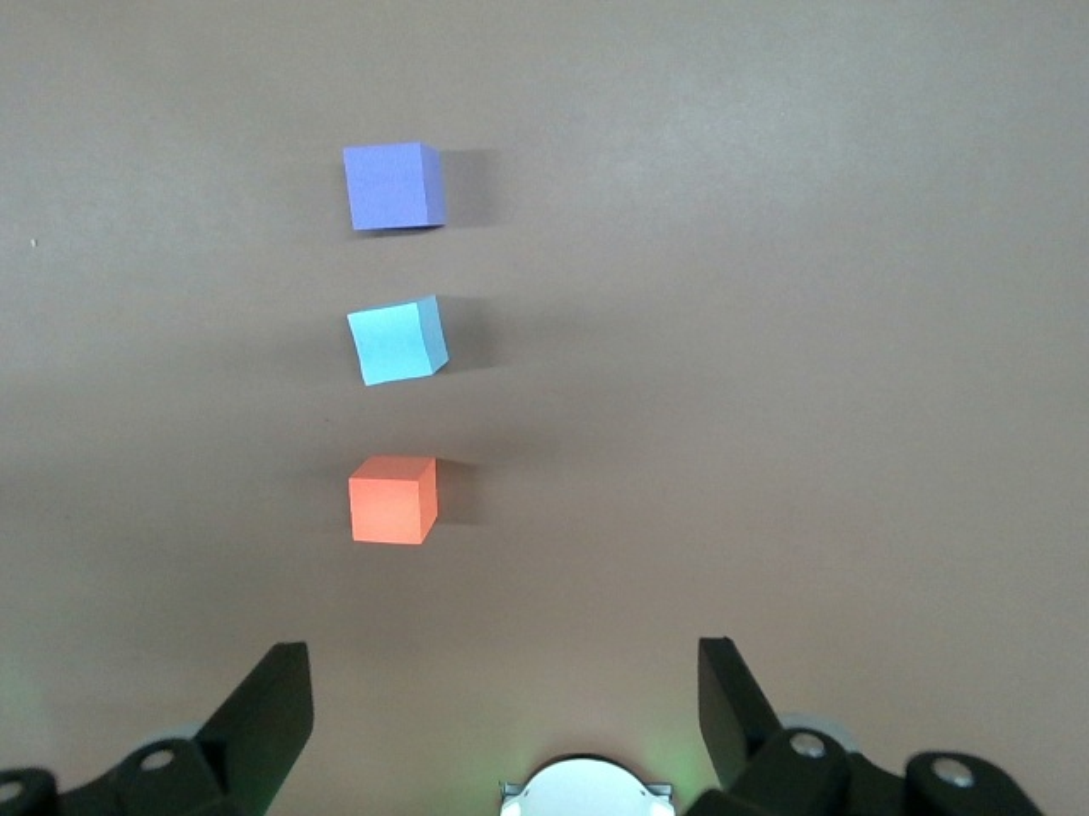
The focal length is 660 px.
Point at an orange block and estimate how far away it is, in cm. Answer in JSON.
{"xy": [392, 488], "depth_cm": 57.0}
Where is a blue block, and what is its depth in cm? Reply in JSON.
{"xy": [399, 335], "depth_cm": 51.0}
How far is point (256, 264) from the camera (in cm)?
58.6
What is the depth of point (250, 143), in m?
0.557
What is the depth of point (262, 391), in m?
0.620
